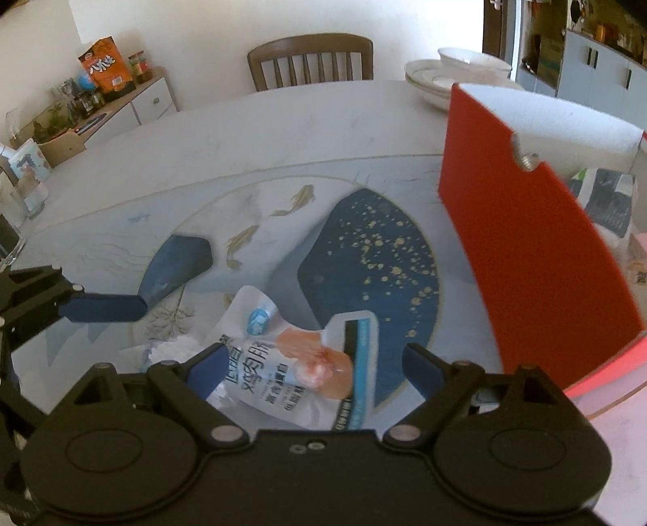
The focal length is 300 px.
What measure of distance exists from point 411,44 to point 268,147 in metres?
0.999

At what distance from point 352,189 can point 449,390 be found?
0.771 feet

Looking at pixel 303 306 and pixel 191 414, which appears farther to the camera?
pixel 303 306

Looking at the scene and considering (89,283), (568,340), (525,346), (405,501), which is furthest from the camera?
(89,283)

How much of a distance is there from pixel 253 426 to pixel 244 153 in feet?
1.032

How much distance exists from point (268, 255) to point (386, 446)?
0.202 meters

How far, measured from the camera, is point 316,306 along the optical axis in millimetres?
206

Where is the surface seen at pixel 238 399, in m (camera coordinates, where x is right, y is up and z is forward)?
(-0.049, -0.076, 0.172)

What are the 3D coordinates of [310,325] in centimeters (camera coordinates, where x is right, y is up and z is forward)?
(-0.5, -3.2, 19.7)

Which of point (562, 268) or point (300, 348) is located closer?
point (562, 268)

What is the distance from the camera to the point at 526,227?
0.419 ft

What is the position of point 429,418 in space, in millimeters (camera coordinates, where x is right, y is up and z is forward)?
(26, -33, 61)

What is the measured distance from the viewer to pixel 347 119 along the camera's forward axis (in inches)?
14.71

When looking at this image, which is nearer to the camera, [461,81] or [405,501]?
[405,501]

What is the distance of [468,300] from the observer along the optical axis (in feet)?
0.632

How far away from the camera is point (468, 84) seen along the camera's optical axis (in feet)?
0.571

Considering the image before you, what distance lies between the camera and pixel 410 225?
241mm

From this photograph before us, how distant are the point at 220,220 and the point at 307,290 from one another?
12.3 cm

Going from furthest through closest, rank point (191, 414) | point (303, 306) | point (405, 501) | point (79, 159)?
point (79, 159) → point (303, 306) → point (191, 414) → point (405, 501)

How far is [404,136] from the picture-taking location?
333 millimetres

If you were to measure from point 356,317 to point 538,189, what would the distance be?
0.391ft

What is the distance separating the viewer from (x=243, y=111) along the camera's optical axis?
0.448 metres

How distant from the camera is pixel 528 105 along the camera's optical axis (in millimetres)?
178
